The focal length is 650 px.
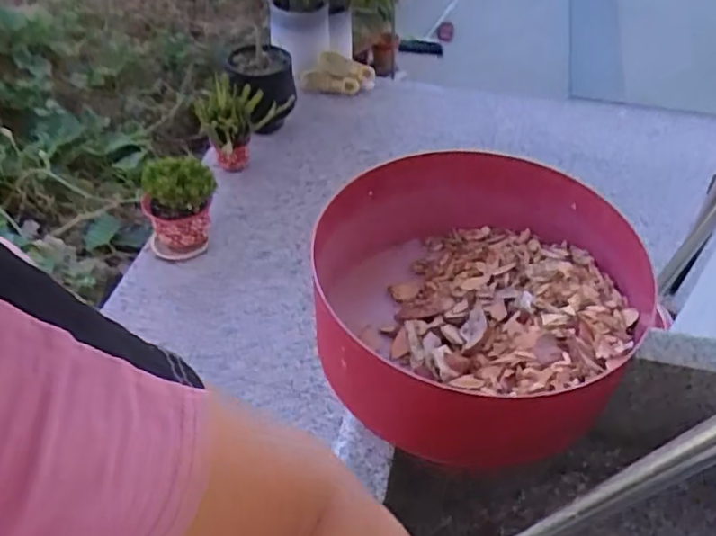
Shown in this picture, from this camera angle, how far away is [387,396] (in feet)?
1.907

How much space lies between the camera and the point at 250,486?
266 millimetres

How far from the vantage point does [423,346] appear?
71.2 centimetres

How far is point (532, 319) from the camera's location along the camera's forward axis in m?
0.673

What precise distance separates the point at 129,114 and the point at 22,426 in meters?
2.494

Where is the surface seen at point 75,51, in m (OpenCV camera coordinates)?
(-1.065, -0.815, 2.432)

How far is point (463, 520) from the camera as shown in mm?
796

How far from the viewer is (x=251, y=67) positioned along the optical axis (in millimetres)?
1905

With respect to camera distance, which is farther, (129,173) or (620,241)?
(129,173)

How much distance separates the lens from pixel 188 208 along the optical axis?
5.500 feet

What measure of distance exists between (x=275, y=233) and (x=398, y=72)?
3.215 ft

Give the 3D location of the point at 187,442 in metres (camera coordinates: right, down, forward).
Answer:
(-0.061, 0.063, 0.232)

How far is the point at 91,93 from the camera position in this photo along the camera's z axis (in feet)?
7.376

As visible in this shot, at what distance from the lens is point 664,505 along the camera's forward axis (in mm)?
802

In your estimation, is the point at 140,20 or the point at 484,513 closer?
the point at 484,513

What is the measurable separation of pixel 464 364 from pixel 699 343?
0.279 meters

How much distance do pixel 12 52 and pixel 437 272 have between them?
215.7 centimetres

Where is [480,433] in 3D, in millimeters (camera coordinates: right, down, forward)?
(109, 147, 576)

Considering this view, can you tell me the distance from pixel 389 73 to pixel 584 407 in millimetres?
2085

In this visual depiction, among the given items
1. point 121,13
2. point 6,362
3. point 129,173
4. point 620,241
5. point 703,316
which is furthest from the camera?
point 121,13

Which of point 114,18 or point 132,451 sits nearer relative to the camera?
point 132,451

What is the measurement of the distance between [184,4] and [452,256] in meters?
2.224

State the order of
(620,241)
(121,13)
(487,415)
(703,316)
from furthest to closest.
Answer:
(121,13), (703,316), (620,241), (487,415)
